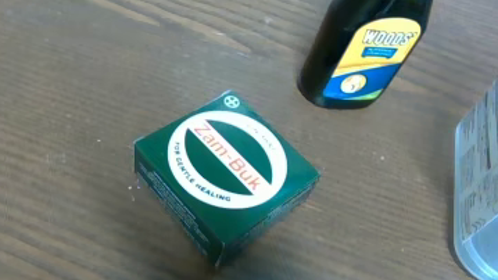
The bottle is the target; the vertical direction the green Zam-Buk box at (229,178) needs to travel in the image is up.
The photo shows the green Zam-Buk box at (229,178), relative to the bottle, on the left.
